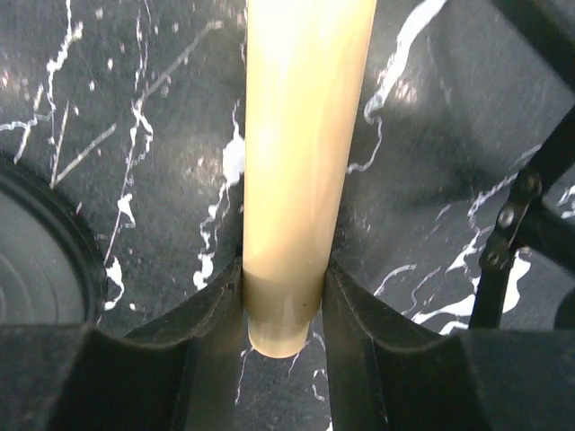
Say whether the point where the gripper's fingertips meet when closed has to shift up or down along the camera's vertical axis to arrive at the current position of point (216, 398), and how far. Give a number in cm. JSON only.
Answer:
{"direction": "down", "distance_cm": 2.0}

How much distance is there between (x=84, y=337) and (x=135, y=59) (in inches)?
4.38

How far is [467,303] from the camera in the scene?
0.16 metres

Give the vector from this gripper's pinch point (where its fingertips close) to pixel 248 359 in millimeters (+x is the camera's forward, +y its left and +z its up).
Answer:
(27, 18, -51)

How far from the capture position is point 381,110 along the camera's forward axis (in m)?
0.12

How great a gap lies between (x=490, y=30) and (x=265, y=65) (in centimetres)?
7.9

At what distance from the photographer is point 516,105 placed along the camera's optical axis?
12.3 centimetres

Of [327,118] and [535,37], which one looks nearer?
[327,118]

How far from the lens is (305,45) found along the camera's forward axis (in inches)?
3.26

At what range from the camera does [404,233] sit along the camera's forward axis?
5.72 inches

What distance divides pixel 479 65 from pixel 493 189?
0.05 metres

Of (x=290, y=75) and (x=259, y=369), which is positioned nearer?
(x=290, y=75)

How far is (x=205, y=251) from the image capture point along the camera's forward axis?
15.0 centimetres

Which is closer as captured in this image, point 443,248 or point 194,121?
point 194,121

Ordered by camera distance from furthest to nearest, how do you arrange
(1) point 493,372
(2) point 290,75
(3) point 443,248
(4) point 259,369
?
(4) point 259,369 > (3) point 443,248 > (2) point 290,75 > (1) point 493,372

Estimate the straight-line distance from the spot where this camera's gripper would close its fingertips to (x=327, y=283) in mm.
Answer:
31

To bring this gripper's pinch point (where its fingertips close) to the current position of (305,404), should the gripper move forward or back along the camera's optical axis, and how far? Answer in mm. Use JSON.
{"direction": "forward", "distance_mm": 42}

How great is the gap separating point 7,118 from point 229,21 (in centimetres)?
8.9

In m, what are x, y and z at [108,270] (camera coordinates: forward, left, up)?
(0.154, 0.079, -0.023)

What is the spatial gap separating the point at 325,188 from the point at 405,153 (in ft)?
0.14

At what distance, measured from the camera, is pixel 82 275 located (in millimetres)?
143

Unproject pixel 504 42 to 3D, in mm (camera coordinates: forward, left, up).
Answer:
(115, -71, 58)

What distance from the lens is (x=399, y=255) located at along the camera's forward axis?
0.492 ft

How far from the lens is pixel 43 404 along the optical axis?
2.9 centimetres

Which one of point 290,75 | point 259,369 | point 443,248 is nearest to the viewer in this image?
point 290,75

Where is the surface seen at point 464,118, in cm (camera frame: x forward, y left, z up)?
(12.5, -6.3, 3.6)

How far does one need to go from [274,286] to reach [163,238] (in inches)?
2.21
